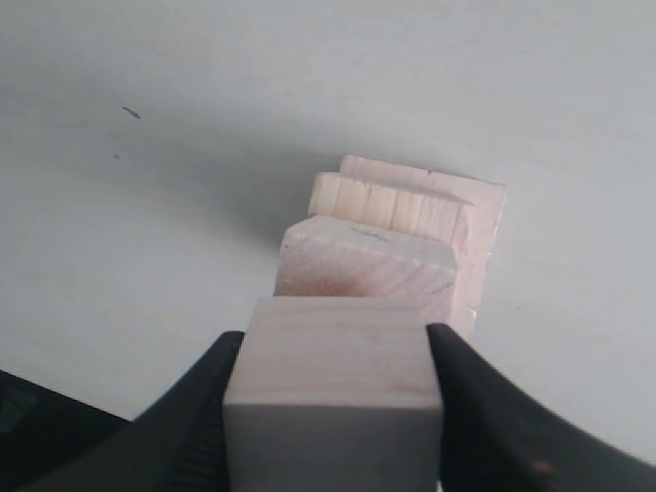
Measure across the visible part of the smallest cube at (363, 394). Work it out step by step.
Actual size ≈ 4.0 cm
Opposite edges: (226, 394), (439, 394)
Size in the image = 439 − 226 = 213 px
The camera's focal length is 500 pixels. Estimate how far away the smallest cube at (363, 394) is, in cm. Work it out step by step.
Depth = focal length × actual size ÷ size in the image = 500 × 4.0 ÷ 213 = 9.4 cm
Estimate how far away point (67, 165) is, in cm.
36.5
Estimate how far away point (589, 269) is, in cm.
30.8
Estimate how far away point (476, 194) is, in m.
0.239
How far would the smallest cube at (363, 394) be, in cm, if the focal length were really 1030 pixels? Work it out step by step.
Depth = focal length × actual size ÷ size in the image = 1030 × 4.0 ÷ 213 = 19.3 cm
